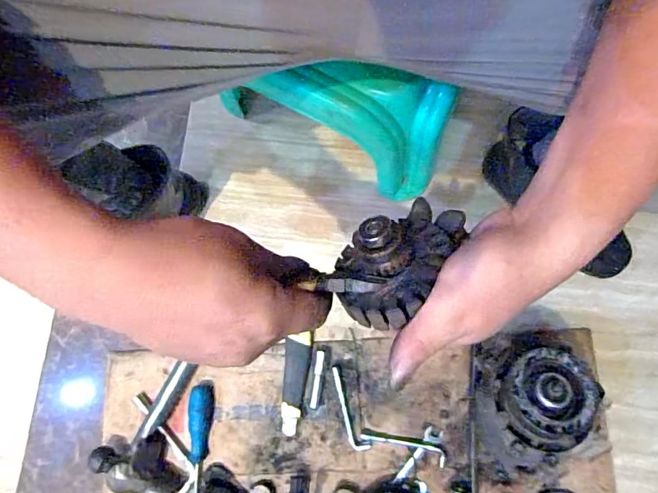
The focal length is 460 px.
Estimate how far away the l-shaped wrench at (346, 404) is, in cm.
65.2
